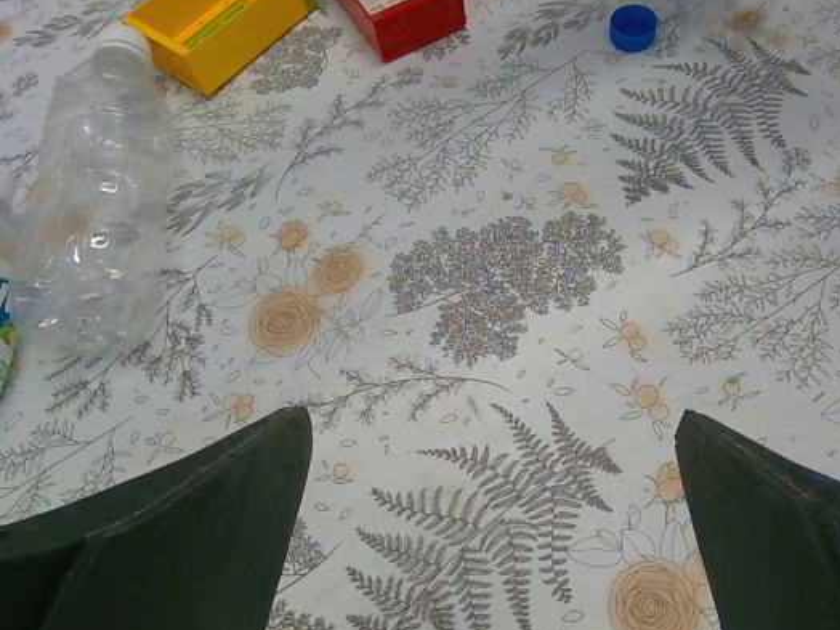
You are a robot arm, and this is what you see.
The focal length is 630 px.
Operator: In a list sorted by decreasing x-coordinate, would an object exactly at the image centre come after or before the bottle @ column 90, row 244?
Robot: Before.
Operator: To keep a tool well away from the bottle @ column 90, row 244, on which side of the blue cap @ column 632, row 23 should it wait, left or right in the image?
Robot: Right.
